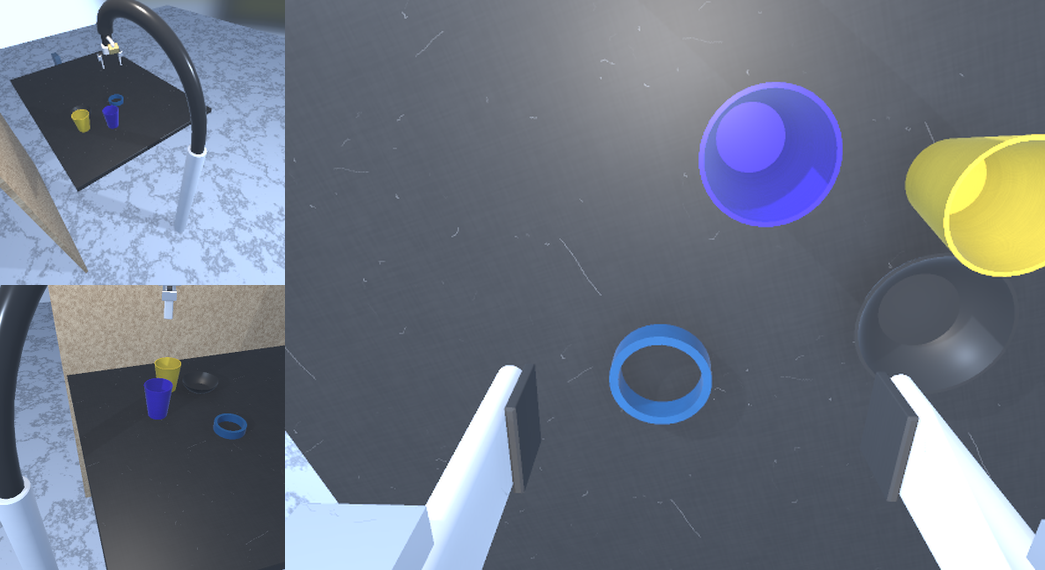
(1) Which of the two, the spot at pixel (x=892, y=366) or the spot at pixel (x=739, y=109), is further from the camera?
Solution: spot at pixel (x=892, y=366)
(2) Find the depth of the cup at pixel (x=771, y=154). Report lengths in cm. Round it.
Solution: 40
(3) Give me the depth of the spot at pixel (x=735, y=546). Report lengths in cm. Round it.
Solution: 57
(4) How much farther off is the spot at pixel (x=1026, y=452) than the spot at pixel (x=716, y=134) (cm)? Round it.
Solution: 11
(5) Depth-wise, the spot at pixel (x=587, y=503) or the spot at pixel (x=916, y=162): which comes first?
Solution: spot at pixel (x=916, y=162)
